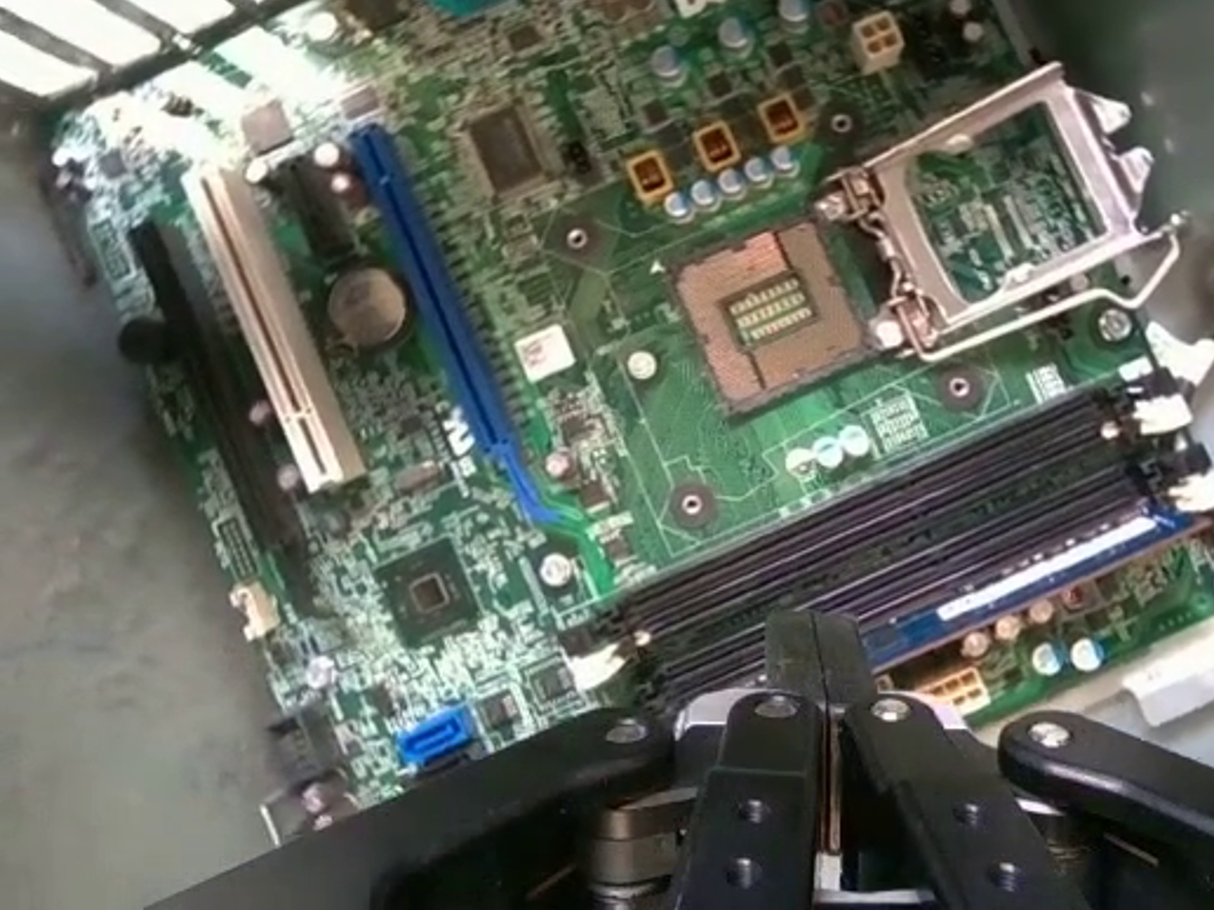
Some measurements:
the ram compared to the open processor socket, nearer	the ram
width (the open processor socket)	3.9 cm
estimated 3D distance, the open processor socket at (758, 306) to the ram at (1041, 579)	9.5 cm
